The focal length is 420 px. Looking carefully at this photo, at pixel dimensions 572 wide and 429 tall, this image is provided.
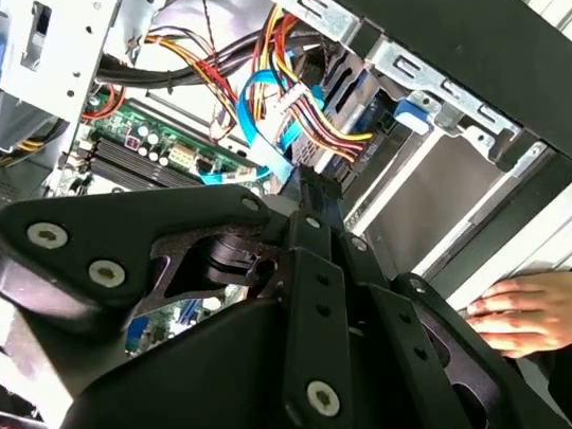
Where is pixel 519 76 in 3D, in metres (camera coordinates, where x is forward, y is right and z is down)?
(0.177, 0.099, -0.058)

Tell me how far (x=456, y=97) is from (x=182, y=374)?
171 millimetres

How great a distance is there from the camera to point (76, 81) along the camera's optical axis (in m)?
0.183

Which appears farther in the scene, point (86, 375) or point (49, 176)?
point (49, 176)

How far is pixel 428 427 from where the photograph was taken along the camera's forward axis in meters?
0.067

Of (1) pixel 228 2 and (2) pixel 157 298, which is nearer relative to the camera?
(2) pixel 157 298

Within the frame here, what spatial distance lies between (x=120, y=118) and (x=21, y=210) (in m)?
0.299

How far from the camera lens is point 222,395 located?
65 millimetres

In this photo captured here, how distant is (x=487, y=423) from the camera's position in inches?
3.61

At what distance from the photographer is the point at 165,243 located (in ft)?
0.293

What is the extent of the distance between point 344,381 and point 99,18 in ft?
0.560

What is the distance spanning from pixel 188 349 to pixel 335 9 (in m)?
0.145

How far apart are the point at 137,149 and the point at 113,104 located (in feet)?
0.143

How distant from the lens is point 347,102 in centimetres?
23.3

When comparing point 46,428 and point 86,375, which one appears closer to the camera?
point 86,375

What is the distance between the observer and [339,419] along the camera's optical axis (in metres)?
0.062

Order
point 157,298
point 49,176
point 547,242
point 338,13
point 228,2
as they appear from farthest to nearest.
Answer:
point 547,242 → point 49,176 → point 228,2 → point 338,13 → point 157,298

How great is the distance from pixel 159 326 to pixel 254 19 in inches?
13.55

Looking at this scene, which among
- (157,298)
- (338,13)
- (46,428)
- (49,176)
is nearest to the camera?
(157,298)

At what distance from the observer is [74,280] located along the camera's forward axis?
0.065 meters

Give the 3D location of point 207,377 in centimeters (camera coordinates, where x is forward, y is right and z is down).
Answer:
(6.6, -1.3, 2.6)

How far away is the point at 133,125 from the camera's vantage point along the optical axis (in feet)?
1.143

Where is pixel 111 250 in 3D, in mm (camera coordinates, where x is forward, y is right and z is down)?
(74, -31, 6)
